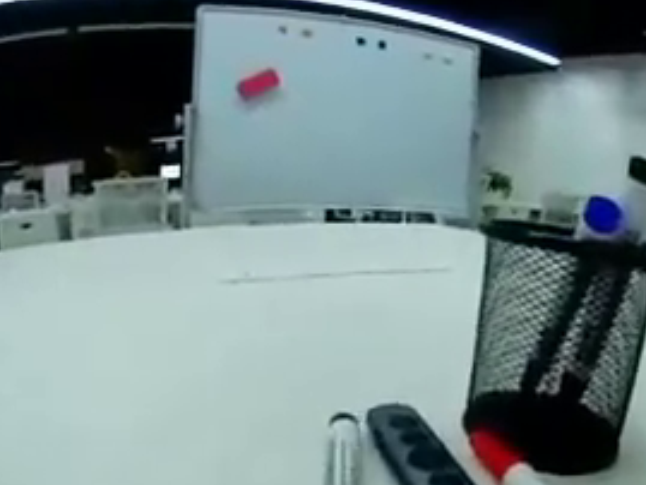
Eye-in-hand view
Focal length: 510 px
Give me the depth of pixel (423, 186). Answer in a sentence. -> Pixel (423, 186) sits 1.57 meters from the camera.
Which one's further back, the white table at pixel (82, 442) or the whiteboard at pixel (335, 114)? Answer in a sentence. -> Measured from the camera, the farther of the white table at pixel (82, 442) and the whiteboard at pixel (335, 114) is the whiteboard.
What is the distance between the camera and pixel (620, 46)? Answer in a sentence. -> The distance between the lens and pixel (620, 46) is 4.51 meters.
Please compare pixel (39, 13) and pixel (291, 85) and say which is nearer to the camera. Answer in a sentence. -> Looking at pixel (39, 13) and pixel (291, 85), what sits nearer the lens is pixel (291, 85).
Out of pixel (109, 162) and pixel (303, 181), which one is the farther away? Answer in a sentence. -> Of the two, pixel (109, 162) and pixel (303, 181), the farther is pixel (109, 162).
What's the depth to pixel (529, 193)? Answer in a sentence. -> Seen from the camera, pixel (529, 193) lies at a depth of 5.47 meters.
